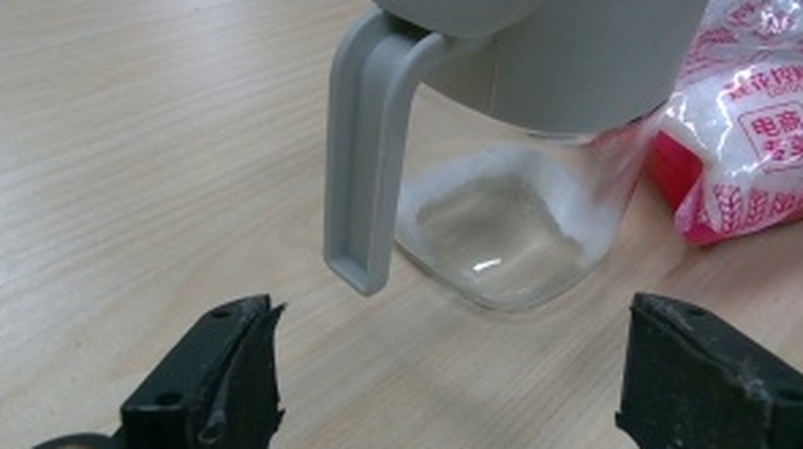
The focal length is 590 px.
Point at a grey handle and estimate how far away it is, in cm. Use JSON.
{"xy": [390, 53], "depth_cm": 13.4}
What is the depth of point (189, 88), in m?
0.300
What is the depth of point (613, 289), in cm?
21.0
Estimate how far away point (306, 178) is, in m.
0.248
